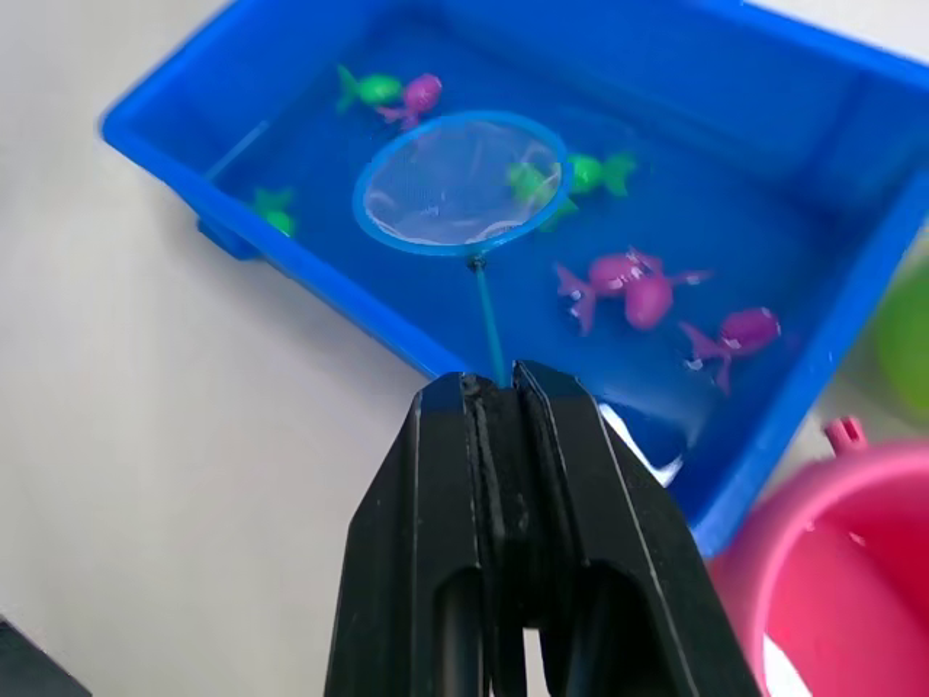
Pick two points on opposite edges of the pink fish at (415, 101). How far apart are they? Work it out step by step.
Physical span ≈ 3.3 cm
Edge pixels: (389, 123), (440, 82)
Span in pixels = √((440 − 389)² + (123 − 82)²) = 65 px
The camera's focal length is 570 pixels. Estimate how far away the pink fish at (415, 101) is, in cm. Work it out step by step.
Distance = focal length × physical span ÷ span in pixels = 570 × 3.3 ÷ 65 = 28.9 cm
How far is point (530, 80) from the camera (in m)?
0.295
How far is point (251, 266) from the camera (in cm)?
28.7
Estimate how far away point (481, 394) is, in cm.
8.1
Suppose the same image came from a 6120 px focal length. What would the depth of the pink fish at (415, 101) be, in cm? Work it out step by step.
Distance = focal length × physical span ÷ span in pixels = 6120 × 3.3 ÷ 65 = 310.7 cm
